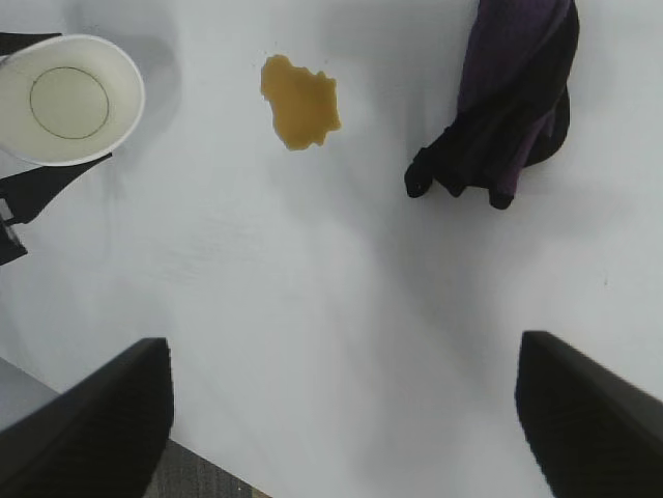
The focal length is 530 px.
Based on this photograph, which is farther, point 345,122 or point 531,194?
point 345,122

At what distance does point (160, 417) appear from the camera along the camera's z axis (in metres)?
0.114

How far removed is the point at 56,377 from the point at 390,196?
462 mm

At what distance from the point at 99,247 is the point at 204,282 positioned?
143 millimetres

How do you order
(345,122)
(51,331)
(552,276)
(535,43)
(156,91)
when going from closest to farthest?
(535,43), (552,276), (345,122), (156,91), (51,331)

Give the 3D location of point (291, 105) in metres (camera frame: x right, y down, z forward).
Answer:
(-0.029, -0.088, 0.355)

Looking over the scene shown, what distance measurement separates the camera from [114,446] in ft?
0.309

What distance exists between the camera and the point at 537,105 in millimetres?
240

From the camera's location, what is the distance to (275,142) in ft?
1.207

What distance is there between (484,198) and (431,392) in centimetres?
12.1

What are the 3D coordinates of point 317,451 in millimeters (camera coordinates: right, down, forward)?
(-12, 152, 377)

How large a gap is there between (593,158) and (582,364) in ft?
0.603

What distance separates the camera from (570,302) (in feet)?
0.884

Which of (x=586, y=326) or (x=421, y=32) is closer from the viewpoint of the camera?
(x=586, y=326)

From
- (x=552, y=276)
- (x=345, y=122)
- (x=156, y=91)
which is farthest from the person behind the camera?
(x=156, y=91)

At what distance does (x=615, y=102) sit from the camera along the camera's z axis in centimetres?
24.8

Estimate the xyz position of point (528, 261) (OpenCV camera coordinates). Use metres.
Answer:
(0.101, 0.013, 0.279)

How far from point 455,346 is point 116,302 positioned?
1.096 feet

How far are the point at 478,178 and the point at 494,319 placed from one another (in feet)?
0.255

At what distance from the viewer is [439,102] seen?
296mm

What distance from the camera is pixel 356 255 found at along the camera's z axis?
34.0cm

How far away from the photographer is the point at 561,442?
0.102 metres
